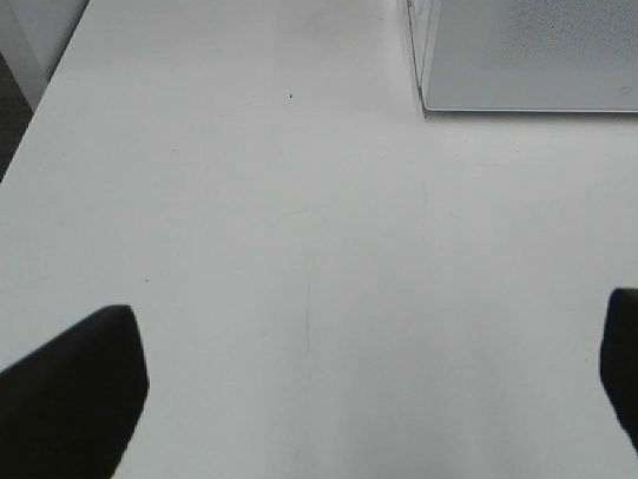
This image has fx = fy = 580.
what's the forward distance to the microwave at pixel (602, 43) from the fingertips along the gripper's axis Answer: About 393 mm
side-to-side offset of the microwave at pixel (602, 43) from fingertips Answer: 189 mm right
